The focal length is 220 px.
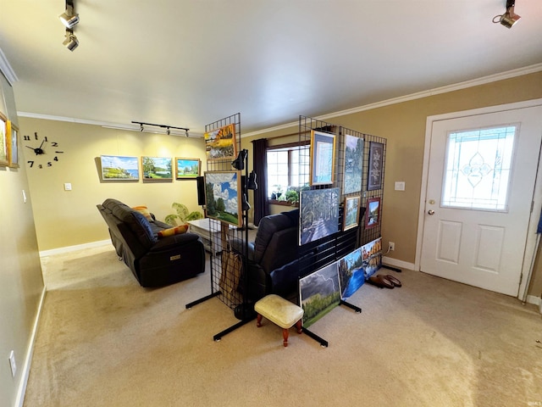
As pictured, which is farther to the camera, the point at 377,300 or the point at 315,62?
the point at 377,300

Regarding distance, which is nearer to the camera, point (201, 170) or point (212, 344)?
point (212, 344)

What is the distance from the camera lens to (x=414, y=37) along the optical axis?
5.58 ft

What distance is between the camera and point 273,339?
6.30ft

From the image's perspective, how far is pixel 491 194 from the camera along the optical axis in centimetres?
255

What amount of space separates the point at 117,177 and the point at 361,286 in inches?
197

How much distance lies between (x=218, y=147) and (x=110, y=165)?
142 inches

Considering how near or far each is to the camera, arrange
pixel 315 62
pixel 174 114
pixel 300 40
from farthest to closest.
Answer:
pixel 174 114 > pixel 315 62 > pixel 300 40

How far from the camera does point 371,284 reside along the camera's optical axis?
2854mm

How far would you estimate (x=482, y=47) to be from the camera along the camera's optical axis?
1846mm

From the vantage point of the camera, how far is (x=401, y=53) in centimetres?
193

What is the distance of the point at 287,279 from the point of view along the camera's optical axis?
7.64 ft

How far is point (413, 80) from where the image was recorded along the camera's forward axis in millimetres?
2490

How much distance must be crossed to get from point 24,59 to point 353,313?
3965 millimetres

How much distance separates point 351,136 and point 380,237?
5.42 feet

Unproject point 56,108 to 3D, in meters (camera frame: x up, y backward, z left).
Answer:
(1.49, -3.43, 3.36)

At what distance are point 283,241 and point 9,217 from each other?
7.17 ft

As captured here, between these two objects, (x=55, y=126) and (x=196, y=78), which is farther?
(x=55, y=126)

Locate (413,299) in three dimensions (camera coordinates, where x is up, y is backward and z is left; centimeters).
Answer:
(-110, -250, -163)

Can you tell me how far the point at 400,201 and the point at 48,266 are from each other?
18.3ft

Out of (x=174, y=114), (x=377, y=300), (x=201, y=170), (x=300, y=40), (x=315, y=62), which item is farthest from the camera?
(x=201, y=170)

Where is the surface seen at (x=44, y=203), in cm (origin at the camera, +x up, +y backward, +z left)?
(-1, -390, 403)

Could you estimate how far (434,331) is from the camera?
6.57 feet
